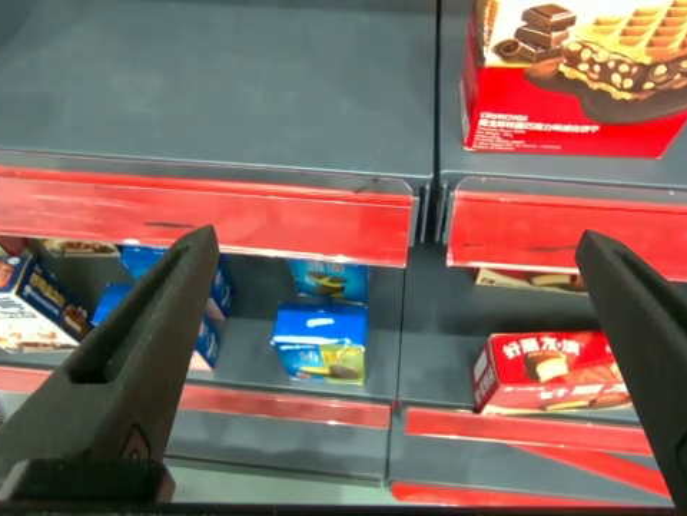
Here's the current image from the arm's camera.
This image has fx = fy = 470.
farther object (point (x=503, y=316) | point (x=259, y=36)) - Point (x=503, y=316).
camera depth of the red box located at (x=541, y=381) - 0.459 m.
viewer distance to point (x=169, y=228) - 0.254 m.
